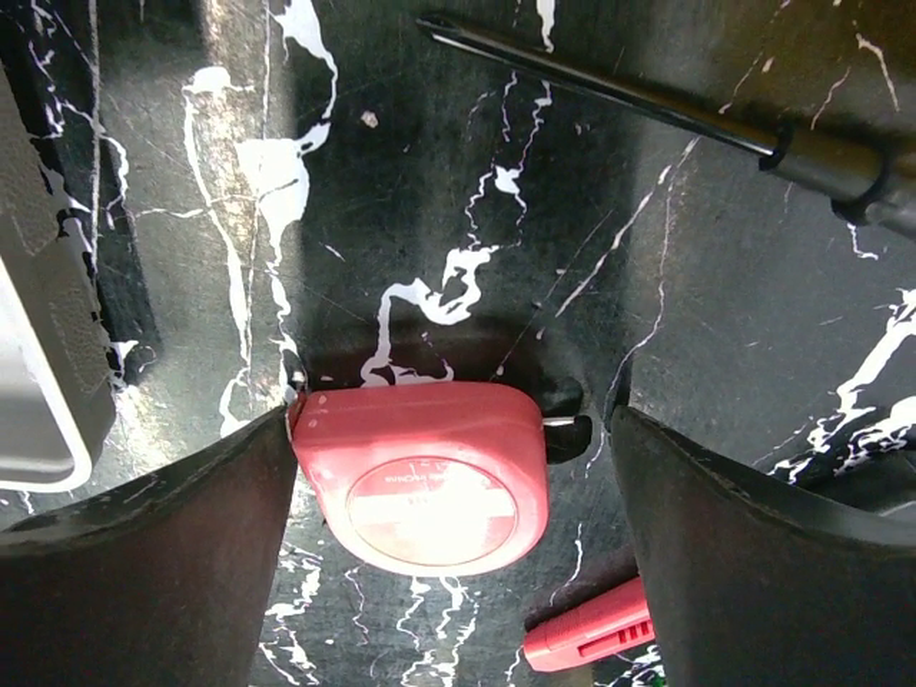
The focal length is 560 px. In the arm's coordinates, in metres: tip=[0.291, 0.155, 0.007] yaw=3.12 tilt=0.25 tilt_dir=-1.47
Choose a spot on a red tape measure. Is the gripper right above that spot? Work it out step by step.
Red tape measure: pixel (422, 480)
Spot straight below the gripper: (457, 422)
Error right in the picture ≈ -0.008 m
Error up in the picture ≈ 0.000 m
Picture right, in the arm's axes = (cos(yaw), sin(yaw)) = (cos(3.12), sin(3.12)) = (-1.000, 0.022)
Picture up, in the arm's axes = (-sin(yaw), cos(yaw)) = (-0.022, -1.000)
Move = error right · picture right + error up · picture up = -0.008 · (-1.000, 0.022) + 0.000 · (-0.022, -1.000) = (0.008, 0.000) m
Target = tip + move = (0.291, 0.155) + (0.008, 0.000) = (0.299, 0.155) m
Distance to move = √(0.008² + 0.000²) = 0.008 m
Lined up (within 0.02 m)? 0.008 < 0.02, so yes
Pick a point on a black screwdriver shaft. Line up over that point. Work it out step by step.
Black screwdriver shaft: pixel (644, 108)
Spot straight below the gripper: (457, 422)
Error right in the picture ≈ 0.034 m
Error up in the picture ≈ 0.081 m
Picture right, in the arm's axes = (cos(yaw), sin(yaw)) = (cos(3.12), sin(3.12)) = (-1.000, 0.022)
Picture up, in the arm's axes = (-sin(yaw), cos(yaw)) = (-0.022, -1.000)
Move = error right · picture right + error up · picture up = 0.034 · (-1.000, 0.022) + 0.081 · (-0.022, -1.000) = (-0.036, -0.080) m
Target = tip + move = (0.291, 0.155) + (-0.036, -0.080) = (0.255, 0.075) m
Distance to move = √((-0.036)² + (-0.080)²) = 0.088 m
Already lined up (within 0.02 m)? 0.088 ≥ 0.02, so no
